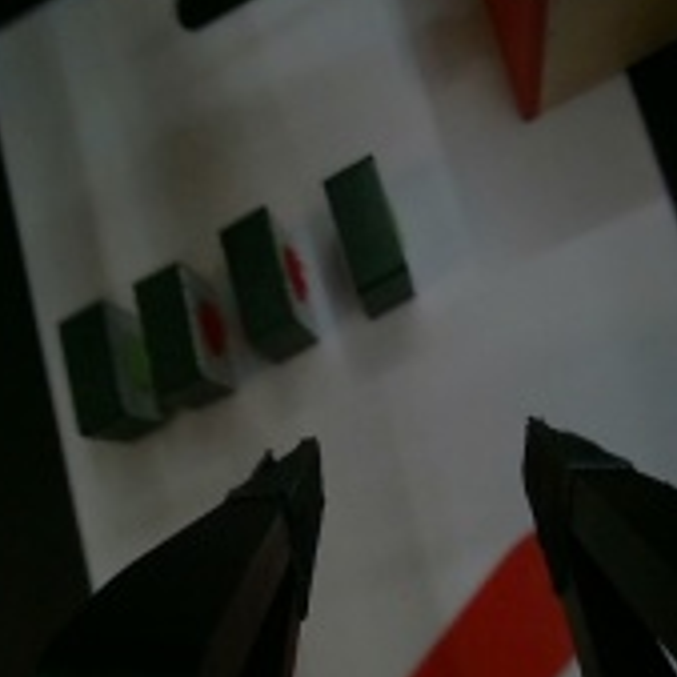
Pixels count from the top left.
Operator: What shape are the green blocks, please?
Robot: Rectangular blocks.
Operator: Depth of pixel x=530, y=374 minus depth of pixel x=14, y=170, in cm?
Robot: -6.9cm
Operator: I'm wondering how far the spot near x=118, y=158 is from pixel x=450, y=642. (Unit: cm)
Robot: 22.3cm
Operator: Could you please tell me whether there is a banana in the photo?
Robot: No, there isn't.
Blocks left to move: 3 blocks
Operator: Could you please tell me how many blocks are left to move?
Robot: 3 blocks
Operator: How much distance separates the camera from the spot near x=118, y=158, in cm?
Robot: 30.8cm
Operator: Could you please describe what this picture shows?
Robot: A dim view past two dark gripper fingers shows four dark green blocks in a slanted row on a white surface, with a red object at the bottom and part of a red and tan object at the top right.
